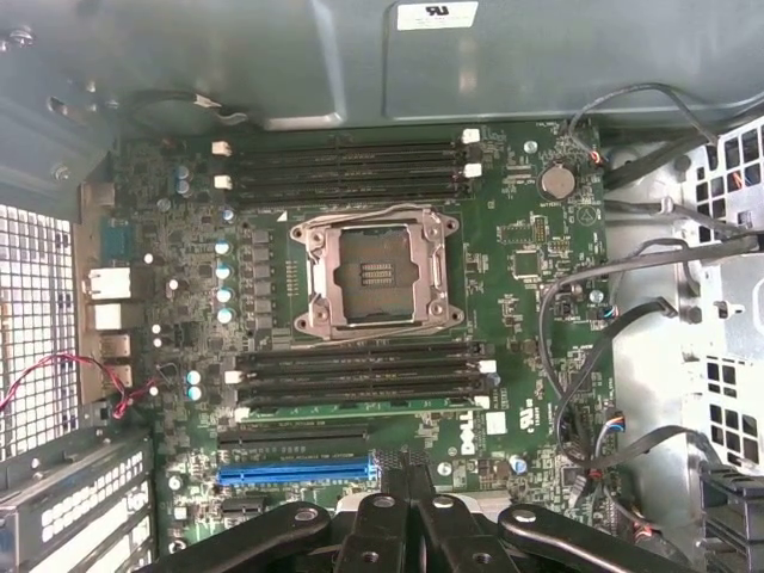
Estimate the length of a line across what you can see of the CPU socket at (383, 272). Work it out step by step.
Actual size ~ 8.3 cm
Edges: (309, 277), (446, 268)
Size in the image = sqrt((446 - 309)**2 + (277 - 268)**2) = 137 px
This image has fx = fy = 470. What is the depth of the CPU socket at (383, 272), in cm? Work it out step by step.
Depth = focal length * actual size / size in the image = 470 * 8.3 / 137 = 28.5 cm
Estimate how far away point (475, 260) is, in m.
0.291
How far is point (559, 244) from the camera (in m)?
0.292
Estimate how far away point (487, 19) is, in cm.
18.8
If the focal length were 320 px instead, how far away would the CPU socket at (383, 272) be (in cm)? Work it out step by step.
Depth = focal length * actual size / size in the image = 320 * 8.3 / 137 = 19.4 cm
